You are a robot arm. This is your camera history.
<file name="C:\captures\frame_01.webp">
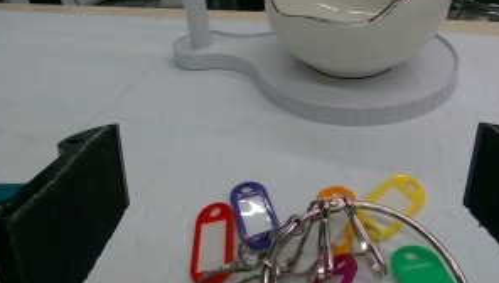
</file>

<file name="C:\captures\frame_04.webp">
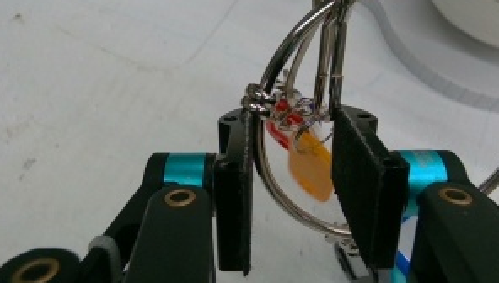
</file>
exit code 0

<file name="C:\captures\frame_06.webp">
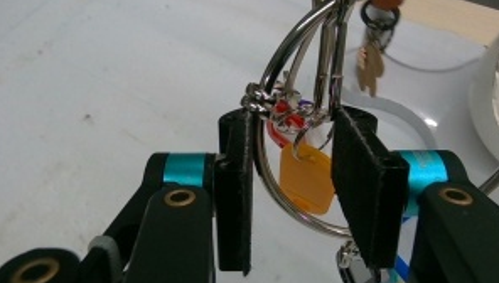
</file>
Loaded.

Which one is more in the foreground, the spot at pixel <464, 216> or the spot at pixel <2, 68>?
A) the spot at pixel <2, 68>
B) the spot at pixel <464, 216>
B
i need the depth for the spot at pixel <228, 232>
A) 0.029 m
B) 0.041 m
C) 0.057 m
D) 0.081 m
D
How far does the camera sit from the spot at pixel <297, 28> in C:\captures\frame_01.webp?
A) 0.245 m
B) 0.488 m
A
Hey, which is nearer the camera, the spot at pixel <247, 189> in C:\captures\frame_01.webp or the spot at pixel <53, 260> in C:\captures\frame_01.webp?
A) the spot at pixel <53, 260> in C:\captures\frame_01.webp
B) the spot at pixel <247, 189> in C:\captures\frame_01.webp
A
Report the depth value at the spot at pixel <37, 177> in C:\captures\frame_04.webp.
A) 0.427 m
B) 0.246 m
B
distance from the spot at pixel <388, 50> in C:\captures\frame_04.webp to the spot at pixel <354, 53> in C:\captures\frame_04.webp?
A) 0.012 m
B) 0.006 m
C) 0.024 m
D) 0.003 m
C
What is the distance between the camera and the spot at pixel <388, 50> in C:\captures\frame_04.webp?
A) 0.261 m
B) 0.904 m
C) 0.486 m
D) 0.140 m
A
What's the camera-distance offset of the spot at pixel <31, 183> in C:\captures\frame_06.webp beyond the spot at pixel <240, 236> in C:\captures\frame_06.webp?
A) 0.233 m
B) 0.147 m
A
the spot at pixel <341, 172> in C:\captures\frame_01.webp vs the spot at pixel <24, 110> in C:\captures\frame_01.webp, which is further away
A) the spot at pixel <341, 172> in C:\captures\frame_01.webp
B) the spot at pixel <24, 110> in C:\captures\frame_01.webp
B
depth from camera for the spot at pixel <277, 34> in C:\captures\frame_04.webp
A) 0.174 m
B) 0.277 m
B
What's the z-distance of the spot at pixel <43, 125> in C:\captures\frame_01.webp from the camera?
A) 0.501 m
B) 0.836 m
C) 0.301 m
C
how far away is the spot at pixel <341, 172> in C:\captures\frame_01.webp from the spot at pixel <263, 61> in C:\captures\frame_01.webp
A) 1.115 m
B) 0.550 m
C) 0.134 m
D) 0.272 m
C
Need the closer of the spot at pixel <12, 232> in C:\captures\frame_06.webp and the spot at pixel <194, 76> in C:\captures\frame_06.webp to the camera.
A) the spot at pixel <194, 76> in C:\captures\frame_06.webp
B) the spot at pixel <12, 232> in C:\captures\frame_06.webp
B
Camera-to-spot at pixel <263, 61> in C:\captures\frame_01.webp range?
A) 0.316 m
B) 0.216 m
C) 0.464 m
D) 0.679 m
A
